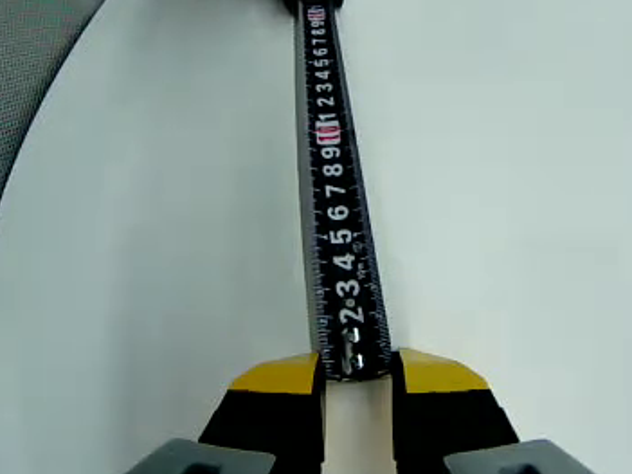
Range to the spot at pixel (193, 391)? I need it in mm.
134 mm

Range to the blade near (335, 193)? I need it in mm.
144 mm

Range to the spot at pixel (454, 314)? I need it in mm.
133 mm

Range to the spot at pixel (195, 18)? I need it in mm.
242 mm

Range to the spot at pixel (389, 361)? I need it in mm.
113 mm

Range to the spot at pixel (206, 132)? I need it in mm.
187 mm

